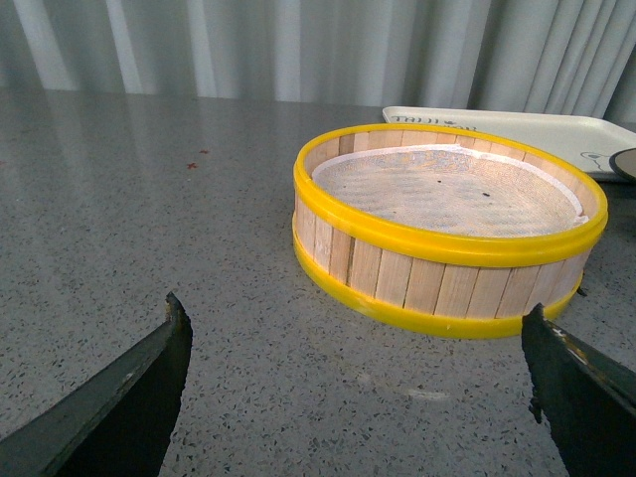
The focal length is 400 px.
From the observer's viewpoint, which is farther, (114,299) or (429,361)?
(114,299)

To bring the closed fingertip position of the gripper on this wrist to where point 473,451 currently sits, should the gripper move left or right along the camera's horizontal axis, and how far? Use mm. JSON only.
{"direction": "right", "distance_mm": 60}

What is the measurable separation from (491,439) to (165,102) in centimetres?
70.6

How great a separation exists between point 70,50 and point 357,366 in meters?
0.792

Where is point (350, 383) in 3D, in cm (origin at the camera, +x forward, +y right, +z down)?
(20.3, 1.7, 7.1)

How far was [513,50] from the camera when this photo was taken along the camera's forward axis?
669 mm

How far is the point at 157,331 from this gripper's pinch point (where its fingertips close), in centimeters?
4.7

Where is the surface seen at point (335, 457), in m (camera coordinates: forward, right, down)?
(0.170, 0.008, 0.092)

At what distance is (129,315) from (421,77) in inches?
26.51

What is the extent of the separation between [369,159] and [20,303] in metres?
0.294

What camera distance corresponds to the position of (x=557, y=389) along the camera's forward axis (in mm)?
86

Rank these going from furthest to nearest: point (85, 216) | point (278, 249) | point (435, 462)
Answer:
point (85, 216), point (278, 249), point (435, 462)

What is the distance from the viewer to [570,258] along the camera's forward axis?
0.724 ft

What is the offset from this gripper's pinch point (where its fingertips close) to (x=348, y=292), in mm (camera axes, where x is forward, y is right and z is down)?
(145, 10, 8)

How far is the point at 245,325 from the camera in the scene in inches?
9.27

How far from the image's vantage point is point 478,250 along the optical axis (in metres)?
0.202

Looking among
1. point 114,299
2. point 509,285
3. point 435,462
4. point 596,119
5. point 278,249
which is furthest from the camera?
point 596,119

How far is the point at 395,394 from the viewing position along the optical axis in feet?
0.652

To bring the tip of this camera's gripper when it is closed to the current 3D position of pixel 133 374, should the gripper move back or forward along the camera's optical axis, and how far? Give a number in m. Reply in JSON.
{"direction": "back", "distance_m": 0.027}

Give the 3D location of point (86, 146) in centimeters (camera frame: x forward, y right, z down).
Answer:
(48.6, -28.5, -12.1)

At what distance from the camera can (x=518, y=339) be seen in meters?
0.235

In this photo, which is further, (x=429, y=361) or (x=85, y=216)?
(x=85, y=216)

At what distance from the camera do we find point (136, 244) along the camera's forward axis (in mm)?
303

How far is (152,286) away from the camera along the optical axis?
26.2 cm

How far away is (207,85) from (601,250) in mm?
662

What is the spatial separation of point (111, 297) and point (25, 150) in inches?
13.20

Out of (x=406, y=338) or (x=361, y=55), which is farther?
(x=361, y=55)
